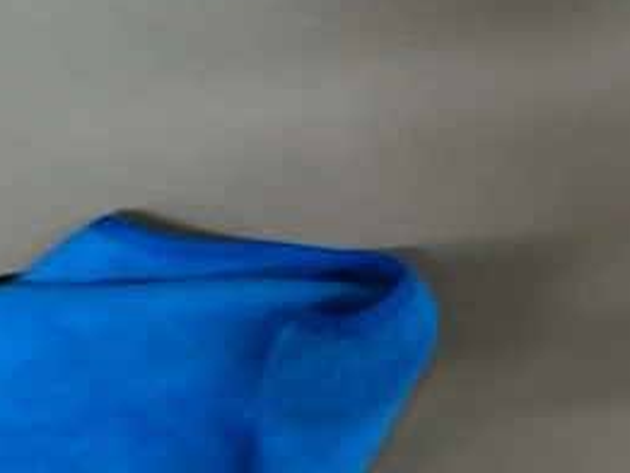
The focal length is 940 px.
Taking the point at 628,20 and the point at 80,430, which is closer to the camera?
the point at 628,20

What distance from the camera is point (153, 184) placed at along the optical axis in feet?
0.812

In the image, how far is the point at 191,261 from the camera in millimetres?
248

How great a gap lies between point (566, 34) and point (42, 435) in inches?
6.83

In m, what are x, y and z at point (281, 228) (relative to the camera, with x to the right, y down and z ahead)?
(-0.008, -0.002, 0.247)

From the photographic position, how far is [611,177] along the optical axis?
0.757ft

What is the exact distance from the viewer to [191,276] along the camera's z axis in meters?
0.250

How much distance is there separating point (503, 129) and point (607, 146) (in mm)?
27

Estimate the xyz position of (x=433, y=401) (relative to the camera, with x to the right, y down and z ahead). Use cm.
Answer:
(3.3, 4.6, 25.9)

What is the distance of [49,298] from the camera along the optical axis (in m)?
0.250

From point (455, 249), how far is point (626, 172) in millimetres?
49

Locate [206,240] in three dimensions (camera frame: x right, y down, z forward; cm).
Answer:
(-2.7, 0.1, 25.1)

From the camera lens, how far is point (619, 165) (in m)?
0.229

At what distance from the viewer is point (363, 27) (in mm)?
226

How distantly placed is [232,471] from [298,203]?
3.07 inches

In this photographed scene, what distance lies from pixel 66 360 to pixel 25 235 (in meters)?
0.034

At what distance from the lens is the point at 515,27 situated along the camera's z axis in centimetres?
22.1

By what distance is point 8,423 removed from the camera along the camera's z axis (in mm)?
265

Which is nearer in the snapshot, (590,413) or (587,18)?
(587,18)

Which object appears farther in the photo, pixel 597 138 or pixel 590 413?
pixel 590 413

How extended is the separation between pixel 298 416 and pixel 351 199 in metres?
0.057
